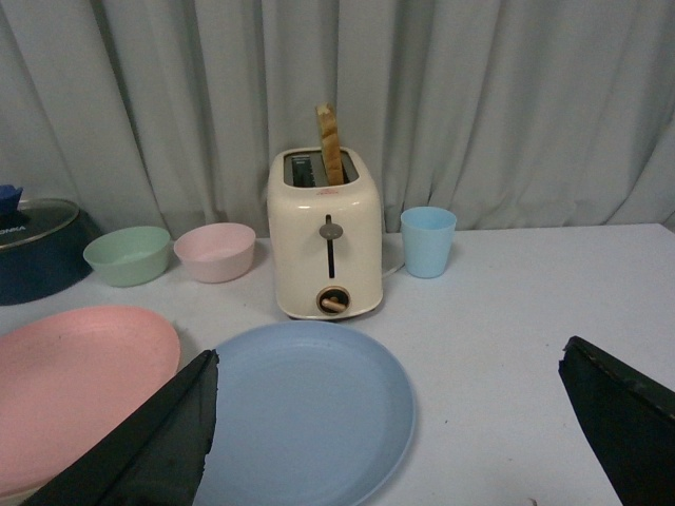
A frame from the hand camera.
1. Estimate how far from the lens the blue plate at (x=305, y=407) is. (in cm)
Looks like 40.1 cm.
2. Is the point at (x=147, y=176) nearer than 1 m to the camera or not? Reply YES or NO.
YES
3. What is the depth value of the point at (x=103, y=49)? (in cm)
It's 52.9 cm away.
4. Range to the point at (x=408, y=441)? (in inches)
Roughly 13.6 in.
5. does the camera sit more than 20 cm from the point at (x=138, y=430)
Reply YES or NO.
NO
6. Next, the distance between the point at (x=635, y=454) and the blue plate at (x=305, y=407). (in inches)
About 13.8 in.
